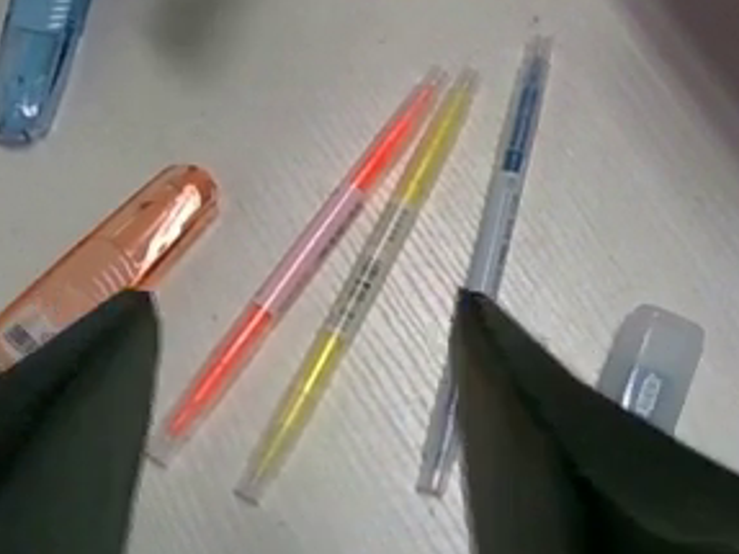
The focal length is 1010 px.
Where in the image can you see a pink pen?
(307,243)

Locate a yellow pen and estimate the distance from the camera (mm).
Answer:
(372, 269), 313 mm

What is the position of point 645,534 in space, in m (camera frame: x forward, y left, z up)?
(0.068, -0.018, -0.017)

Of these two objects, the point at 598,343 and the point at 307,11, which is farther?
the point at 307,11

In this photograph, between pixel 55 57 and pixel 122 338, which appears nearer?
pixel 122 338

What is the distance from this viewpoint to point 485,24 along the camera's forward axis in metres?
0.344

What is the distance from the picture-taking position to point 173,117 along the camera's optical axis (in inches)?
13.08

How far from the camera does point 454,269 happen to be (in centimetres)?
31.8

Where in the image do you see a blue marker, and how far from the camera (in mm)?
(47, 27), 328 mm

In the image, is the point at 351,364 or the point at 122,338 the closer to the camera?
the point at 122,338

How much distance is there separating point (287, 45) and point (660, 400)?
16.7 centimetres

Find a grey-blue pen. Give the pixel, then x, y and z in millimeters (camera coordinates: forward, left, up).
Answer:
(490, 235), at (318, -38, 13)

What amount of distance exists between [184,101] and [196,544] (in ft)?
0.465

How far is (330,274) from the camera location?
31.6cm

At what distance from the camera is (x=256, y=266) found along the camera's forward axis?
1.043ft

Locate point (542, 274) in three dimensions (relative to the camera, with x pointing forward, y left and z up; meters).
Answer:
(0.319, -0.054, 0.001)

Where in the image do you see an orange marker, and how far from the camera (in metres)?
[109, 261], 0.305 metres

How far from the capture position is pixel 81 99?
333 mm

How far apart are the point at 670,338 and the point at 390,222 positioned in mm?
93

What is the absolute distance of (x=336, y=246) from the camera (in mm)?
319

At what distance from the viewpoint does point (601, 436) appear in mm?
95

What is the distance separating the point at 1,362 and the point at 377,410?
0.367 ft
